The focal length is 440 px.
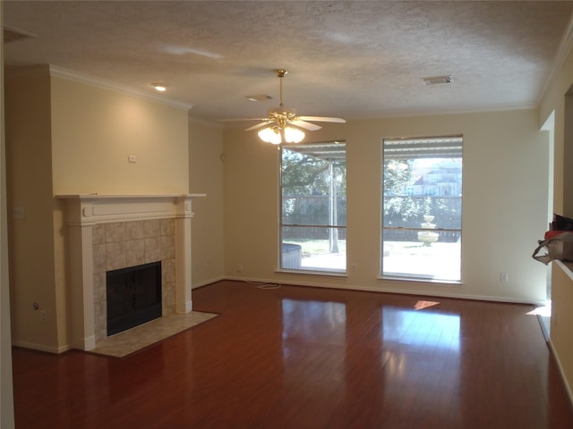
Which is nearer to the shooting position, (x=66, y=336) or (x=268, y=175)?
(x=66, y=336)

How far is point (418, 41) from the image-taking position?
3256mm

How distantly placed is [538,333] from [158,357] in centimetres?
376

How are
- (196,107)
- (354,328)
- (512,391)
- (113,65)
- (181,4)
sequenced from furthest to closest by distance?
(196,107)
(354,328)
(113,65)
(512,391)
(181,4)

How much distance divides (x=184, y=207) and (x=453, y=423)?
3.63 m

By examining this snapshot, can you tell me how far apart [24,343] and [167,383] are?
175 cm

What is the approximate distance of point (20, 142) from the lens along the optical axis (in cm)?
407

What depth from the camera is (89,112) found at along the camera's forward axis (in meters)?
4.28

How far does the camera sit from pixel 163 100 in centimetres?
514

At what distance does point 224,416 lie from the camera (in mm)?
2900

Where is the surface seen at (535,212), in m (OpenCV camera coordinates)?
(3.17, -0.03, 5.64)

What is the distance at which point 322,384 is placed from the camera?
11.0ft

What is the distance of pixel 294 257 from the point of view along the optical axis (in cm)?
715

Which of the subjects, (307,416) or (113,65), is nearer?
(307,416)

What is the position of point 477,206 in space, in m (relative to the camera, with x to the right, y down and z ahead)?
(2.55, -0.11, 5.92)

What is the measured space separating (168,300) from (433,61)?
381cm

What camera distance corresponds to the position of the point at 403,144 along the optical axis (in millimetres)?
6336

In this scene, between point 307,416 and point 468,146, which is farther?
point 468,146

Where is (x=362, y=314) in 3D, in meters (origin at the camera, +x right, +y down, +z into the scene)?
(0.90, 1.19, 5.29)

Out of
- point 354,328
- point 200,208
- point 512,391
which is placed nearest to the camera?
point 512,391

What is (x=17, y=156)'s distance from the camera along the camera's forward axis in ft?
13.4

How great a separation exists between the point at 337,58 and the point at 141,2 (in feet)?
5.40

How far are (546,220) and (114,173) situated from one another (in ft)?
17.0
